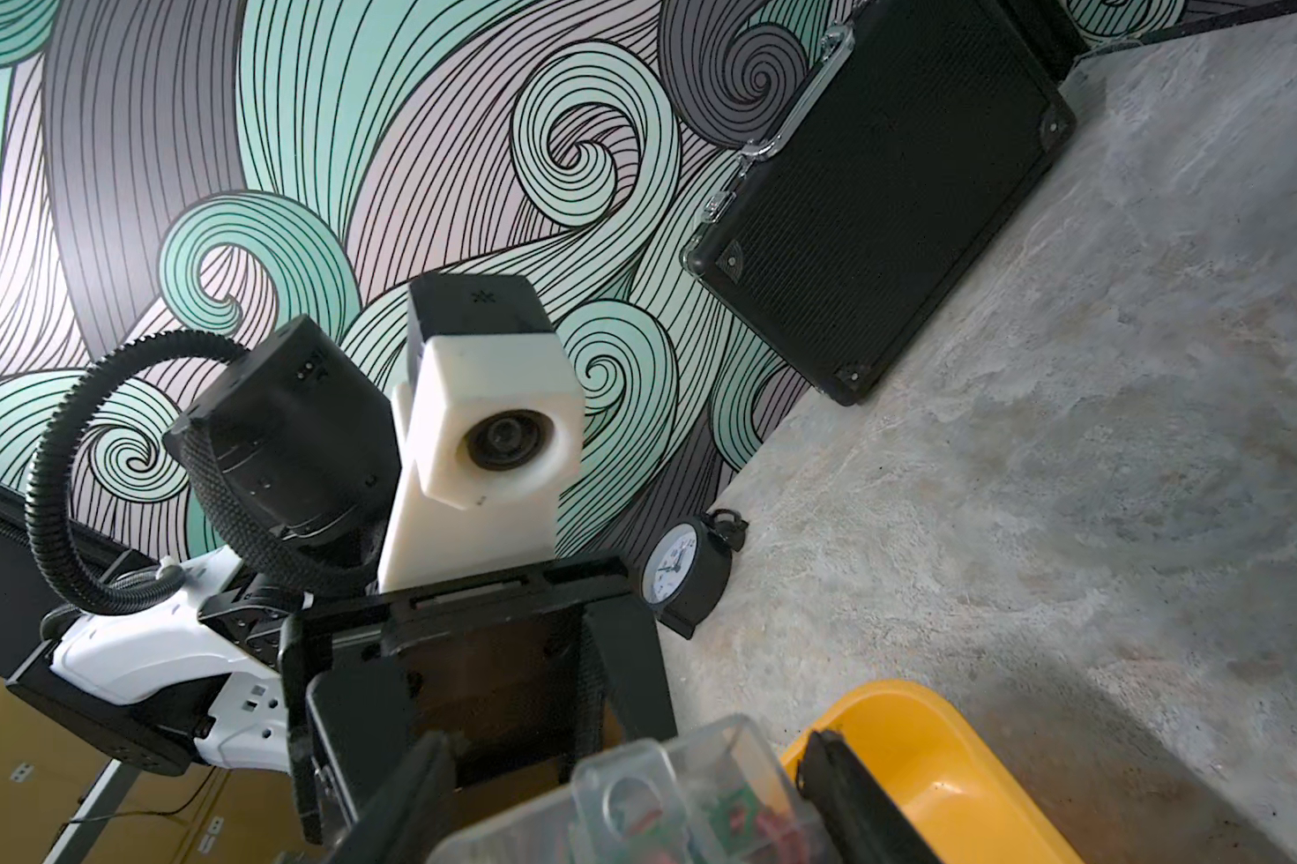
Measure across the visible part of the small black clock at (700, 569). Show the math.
Real size ≈ 8.2 cm
Endpoints: (658, 543), (726, 585)
Apparent size = √((726 - 658)² + (585 - 543)²) = 80 px
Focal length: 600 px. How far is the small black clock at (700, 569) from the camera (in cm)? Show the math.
Distance = focal length · real size / apparent size = 600 · 8.2 / 80 = 61.5 cm
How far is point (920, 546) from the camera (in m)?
0.426
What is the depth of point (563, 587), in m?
0.168
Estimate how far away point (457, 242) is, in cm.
58.6
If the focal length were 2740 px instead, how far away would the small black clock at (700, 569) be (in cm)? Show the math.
Distance = focal length · real size / apparent size = 2740 · 8.2 / 80 = 280.8 cm
